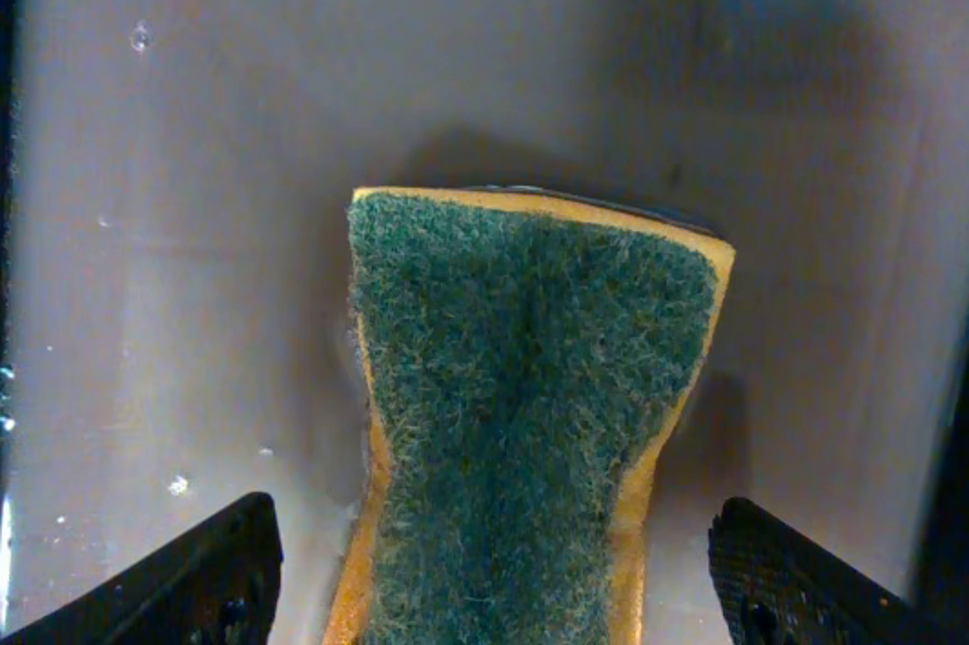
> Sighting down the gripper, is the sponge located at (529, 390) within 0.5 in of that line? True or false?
false
